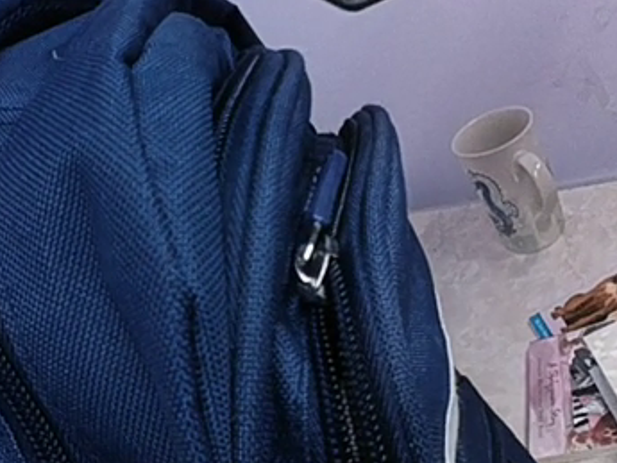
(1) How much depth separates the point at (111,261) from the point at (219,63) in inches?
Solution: 1.1 inches
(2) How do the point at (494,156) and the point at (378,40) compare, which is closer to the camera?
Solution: The point at (494,156)
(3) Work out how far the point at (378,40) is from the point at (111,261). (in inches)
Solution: 31.3 inches
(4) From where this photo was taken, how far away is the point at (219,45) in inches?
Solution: 4.6 inches
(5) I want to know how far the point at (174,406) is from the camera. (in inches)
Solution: 3.1 inches
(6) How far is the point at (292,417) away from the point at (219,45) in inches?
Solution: 2.8 inches
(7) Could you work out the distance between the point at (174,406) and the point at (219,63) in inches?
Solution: 2.5 inches
